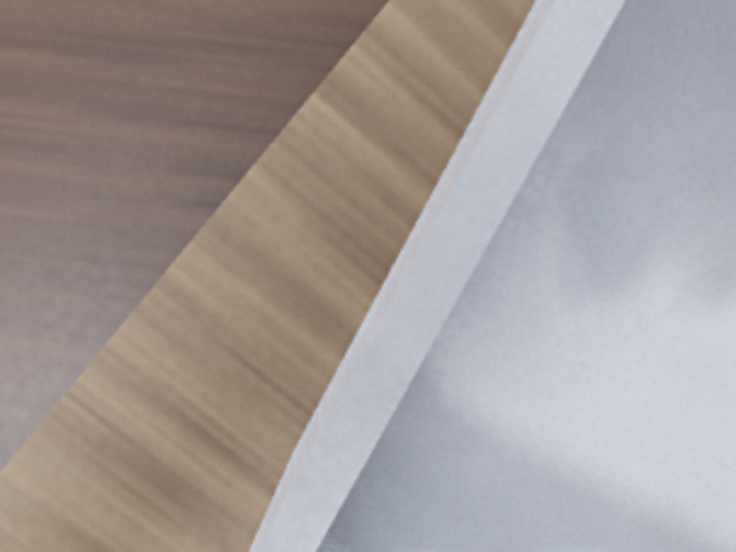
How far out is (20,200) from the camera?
183 mm

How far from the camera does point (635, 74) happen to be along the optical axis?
0.527 feet

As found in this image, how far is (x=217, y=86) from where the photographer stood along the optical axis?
0.569 ft

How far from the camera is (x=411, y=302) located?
0.403 ft

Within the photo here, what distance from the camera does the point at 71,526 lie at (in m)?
0.198

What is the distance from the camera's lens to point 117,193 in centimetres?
18.0

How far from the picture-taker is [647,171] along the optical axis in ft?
0.539

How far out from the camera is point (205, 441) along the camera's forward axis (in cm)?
19.0
